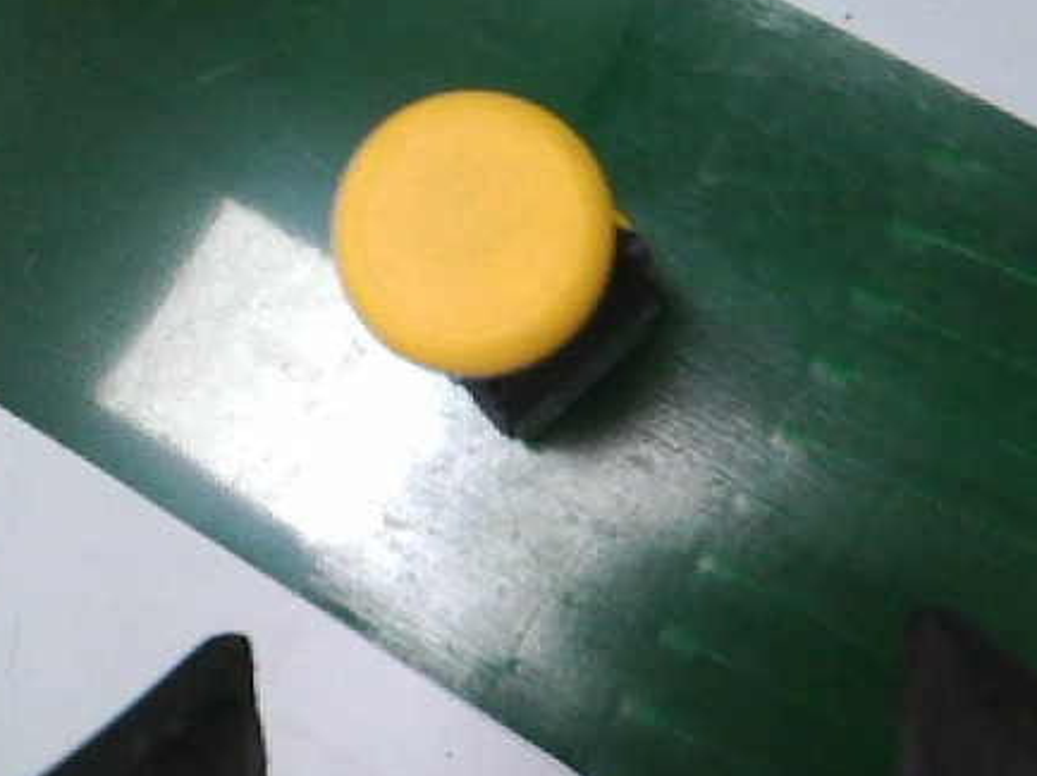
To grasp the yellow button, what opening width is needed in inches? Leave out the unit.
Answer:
1.4
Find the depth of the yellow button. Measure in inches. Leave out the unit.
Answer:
5.9
